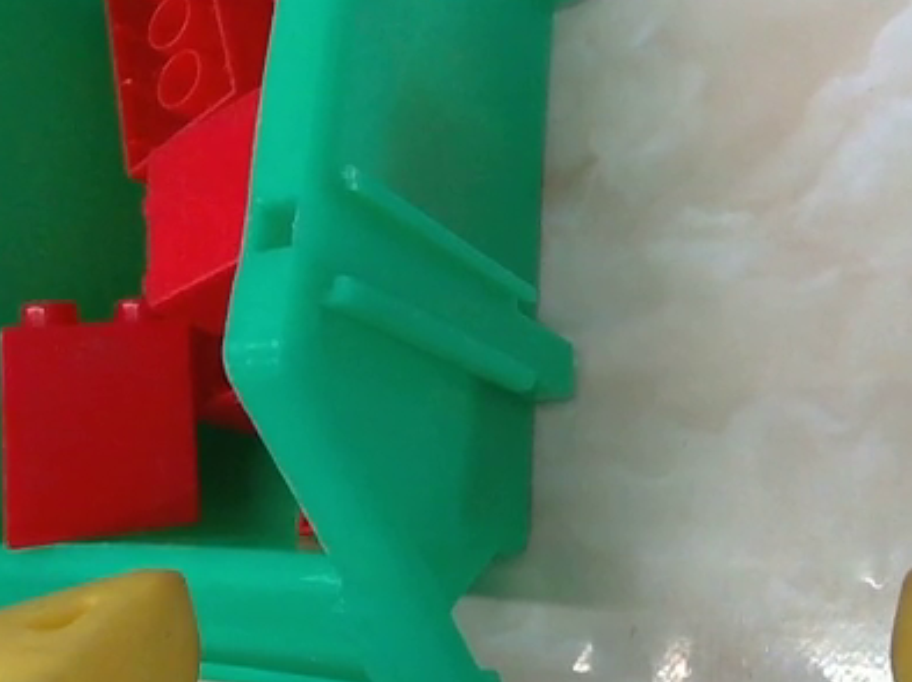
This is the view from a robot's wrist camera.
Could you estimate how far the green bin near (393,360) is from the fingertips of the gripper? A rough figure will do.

4 cm

